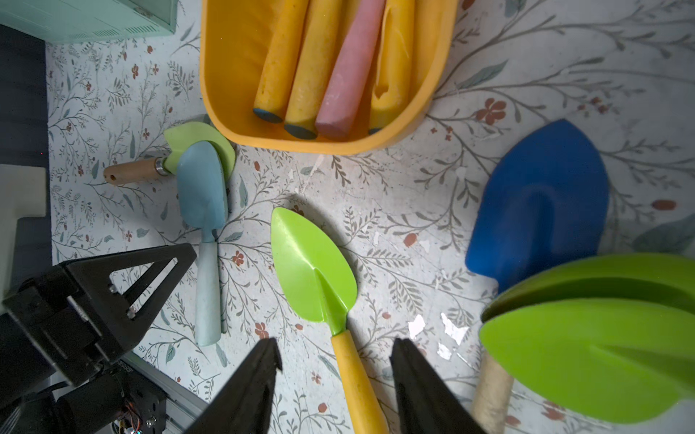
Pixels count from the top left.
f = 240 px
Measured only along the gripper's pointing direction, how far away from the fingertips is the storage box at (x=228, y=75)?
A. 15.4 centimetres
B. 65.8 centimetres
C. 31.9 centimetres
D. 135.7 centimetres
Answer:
A. 15.4 centimetres
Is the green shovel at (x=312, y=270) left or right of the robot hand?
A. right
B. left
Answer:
B. left
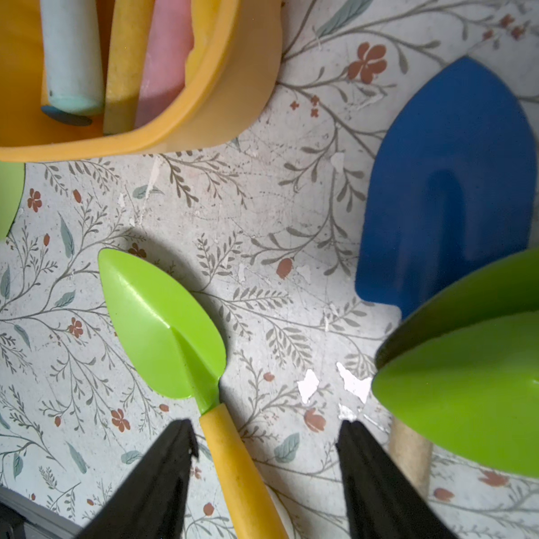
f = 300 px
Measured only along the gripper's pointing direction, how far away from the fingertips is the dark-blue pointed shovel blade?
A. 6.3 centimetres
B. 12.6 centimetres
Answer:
A. 6.3 centimetres
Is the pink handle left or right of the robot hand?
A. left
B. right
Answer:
A. left
